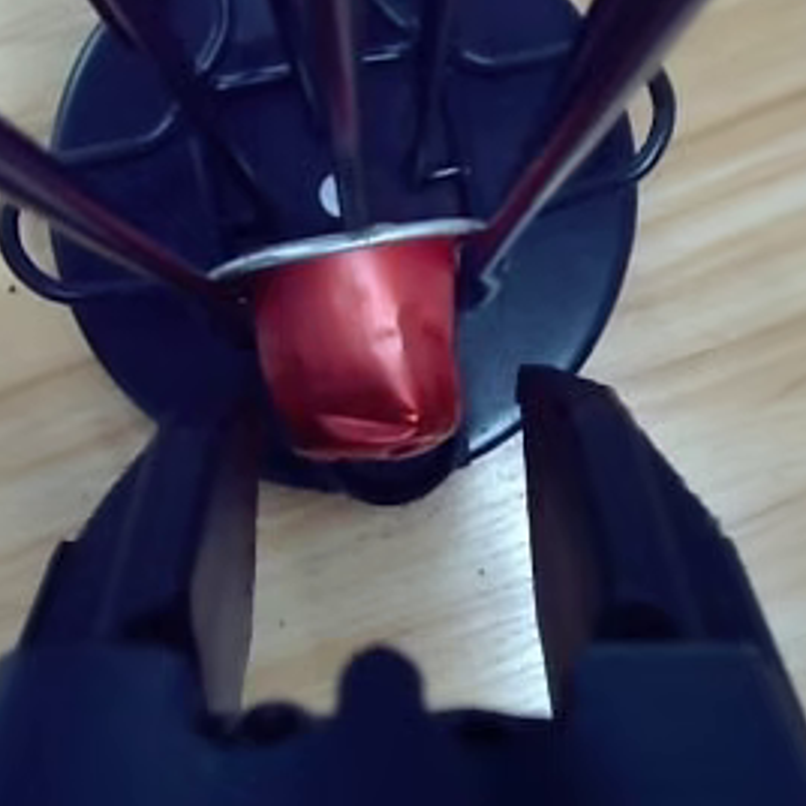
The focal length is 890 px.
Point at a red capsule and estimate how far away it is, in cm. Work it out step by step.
Position in the image: (365, 344)
Opposite edges: (353, 237), (380, 458)
Apparent size = √((380 − 353)² + (458 − 237)²) = 223 px
True size ≈ 2.8 cm
Depth = focal length × true size / apparent size = 890 × 2.8 / 223 = 11.2 cm
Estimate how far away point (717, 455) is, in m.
0.18
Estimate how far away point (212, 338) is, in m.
0.17
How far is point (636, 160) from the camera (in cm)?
16.8
